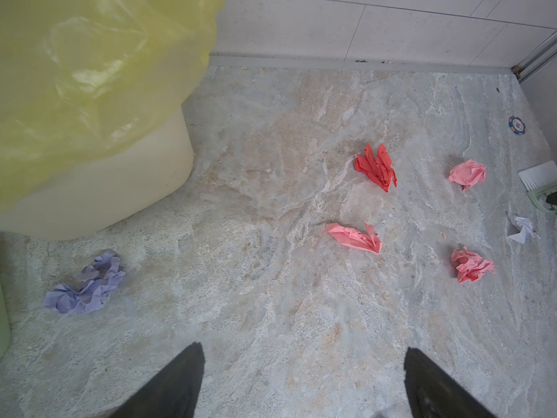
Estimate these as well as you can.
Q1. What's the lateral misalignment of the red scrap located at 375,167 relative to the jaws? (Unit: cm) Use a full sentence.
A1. Relative to the jaws, the side-to-side position of the red scrap located at 375,167 is 11.3 centimetres right.

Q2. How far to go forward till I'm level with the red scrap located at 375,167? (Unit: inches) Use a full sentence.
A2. Looking down the gripper's axis, the fingertips are behind the red scrap located at 375,167 by 11.2 inches.

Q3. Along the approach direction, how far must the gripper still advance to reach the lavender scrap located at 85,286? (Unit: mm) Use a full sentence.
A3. The approach-axis offset between the TCP and the lavender scrap located at 85,286 is 126 millimetres.

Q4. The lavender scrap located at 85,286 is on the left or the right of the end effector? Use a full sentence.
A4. The lateral correction needed for the lavender scrap located at 85,286 is to the left.

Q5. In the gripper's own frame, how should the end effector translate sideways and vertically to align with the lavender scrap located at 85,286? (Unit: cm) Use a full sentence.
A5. To center the lavender scrap located at 85,286 on the tool axis, the gripper moves 21.8 centimetres left and 7.1 centimetres down.

